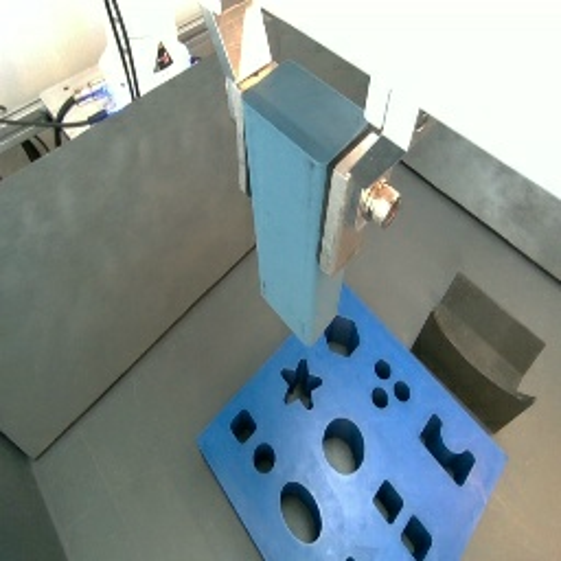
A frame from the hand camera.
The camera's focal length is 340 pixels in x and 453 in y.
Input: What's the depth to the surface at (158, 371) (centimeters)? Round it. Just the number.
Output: 43
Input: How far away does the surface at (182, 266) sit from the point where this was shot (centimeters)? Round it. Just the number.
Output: 46
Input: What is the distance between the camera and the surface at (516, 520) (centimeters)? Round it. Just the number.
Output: 36
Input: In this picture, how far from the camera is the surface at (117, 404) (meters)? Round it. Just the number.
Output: 0.41
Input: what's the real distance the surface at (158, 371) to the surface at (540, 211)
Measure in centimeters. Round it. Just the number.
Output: 56
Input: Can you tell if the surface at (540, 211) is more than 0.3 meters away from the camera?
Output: Yes.
